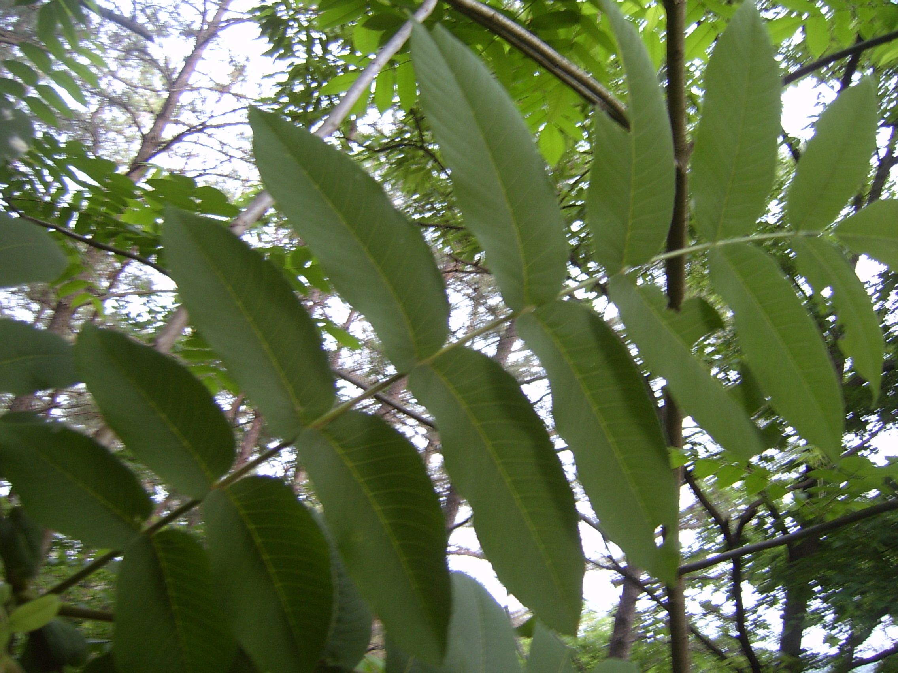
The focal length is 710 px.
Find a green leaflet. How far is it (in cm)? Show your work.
Position in the image: (493, 168)
Edge pixels: (434, 31), (549, 299)
Apparent span = sqrt((549 - 434)**2 + (299 - 31)**2) = 292 px
Real span ~ 12.4 cm
Depth = focal length * real span / apparent span = 710 * 12.4 / 292 = 30.2 cm
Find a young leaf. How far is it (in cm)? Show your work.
Position in the image: (506, 480)
Edge pixels: (450, 351), (574, 631)
Apparent span = sqrt((574 - 450)**2 + (631 - 351)**2) = 306 px
Real span ~ 12.1 cm
Depth = focal length * real span / apparent span = 710 * 12.1 / 306 = 28.1 cm
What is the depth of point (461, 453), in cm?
28.1
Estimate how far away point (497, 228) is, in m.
0.302
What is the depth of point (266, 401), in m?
0.275
